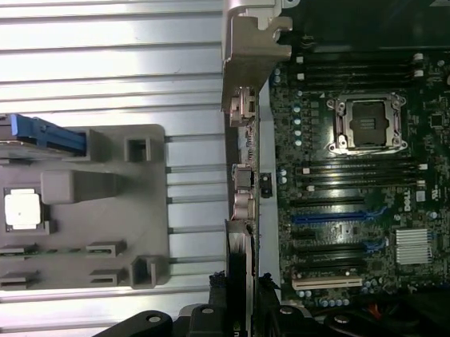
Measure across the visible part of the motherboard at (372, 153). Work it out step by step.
Real size ≈ 30.3 cm
Edge pixels: (372, 54), (372, 294)
Size in pixels = 294 - 54 = 240 px
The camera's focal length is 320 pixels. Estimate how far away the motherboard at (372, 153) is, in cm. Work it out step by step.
Distance = focal length * real size / size in pixels = 320 * 30.3 / 240 = 40.4 cm
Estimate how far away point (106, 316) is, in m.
0.41
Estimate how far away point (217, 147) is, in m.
0.41
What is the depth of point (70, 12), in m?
0.40
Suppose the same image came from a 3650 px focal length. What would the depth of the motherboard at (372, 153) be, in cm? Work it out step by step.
Distance = focal length * real size / size in pixels = 3650 * 30.3 / 240 = 460.8 cm
